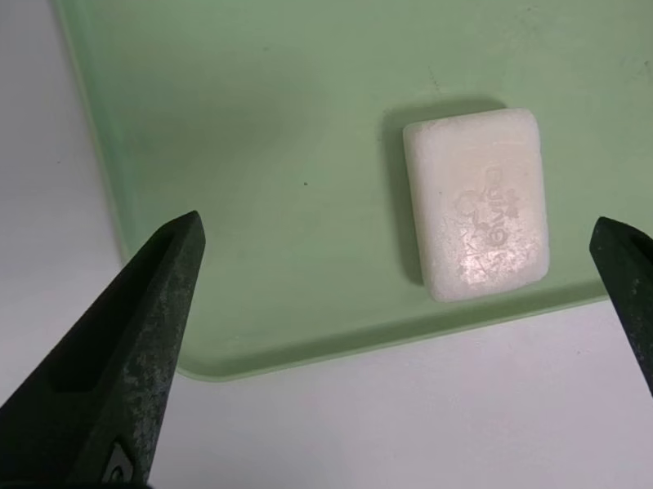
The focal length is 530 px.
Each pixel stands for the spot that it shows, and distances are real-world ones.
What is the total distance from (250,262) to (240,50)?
3.93 inches

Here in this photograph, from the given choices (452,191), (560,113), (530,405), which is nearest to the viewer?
(452,191)

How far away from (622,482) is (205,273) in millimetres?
271

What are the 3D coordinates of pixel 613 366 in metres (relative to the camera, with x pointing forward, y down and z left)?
(0.287, 0.069, -0.162)

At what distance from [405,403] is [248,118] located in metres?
0.169

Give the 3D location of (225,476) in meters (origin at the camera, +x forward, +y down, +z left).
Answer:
(0.283, 0.124, 0.054)

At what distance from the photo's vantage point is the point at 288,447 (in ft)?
0.928

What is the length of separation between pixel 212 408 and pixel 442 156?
0.172 m

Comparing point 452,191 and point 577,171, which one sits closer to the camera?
point 452,191

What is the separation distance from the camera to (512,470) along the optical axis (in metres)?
0.295

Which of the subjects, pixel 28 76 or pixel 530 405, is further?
pixel 530 405

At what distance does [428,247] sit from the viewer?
0.789 feet

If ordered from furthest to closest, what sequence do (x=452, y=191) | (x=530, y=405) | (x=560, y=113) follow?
(x=530, y=405)
(x=560, y=113)
(x=452, y=191)

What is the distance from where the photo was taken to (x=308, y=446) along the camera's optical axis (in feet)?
0.930

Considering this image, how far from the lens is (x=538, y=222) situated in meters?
0.239

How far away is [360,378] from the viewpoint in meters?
0.279

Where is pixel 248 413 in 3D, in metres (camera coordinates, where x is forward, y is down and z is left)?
(0.278, 0.089, 0.041)

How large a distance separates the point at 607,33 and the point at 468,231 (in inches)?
4.96

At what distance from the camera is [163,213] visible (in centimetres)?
25.5

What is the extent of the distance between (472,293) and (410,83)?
0.343 feet

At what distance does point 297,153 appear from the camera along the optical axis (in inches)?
10.03

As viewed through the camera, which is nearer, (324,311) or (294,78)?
(294,78)

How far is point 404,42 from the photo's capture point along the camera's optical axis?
0.249m
